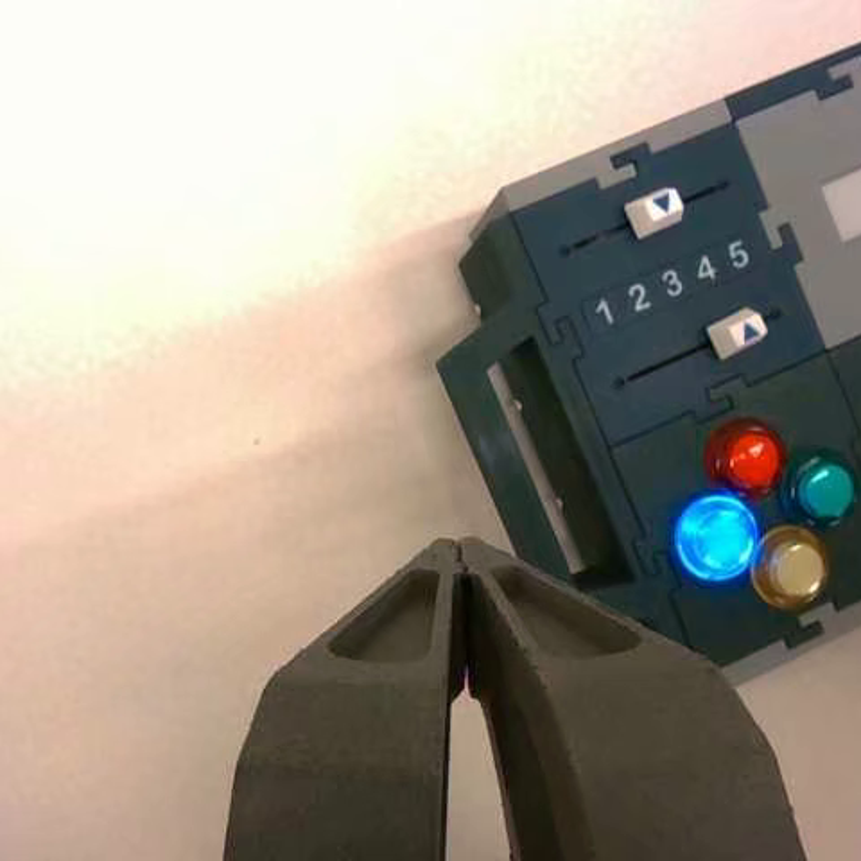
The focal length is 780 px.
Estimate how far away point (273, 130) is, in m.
0.376
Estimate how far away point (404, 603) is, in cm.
10.7
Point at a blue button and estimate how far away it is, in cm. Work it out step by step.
Pixel: (716, 535)
Edges: (701, 496), (730, 582)
Size in the image = √((730 − 701)² + (582 − 496)²) = 91 px
Actual size ≈ 3.6 cm
Distance from the camera = focal length × actual size / size in the image = 780 × 3.6 / 91 = 30.9 cm
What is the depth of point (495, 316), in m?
0.301
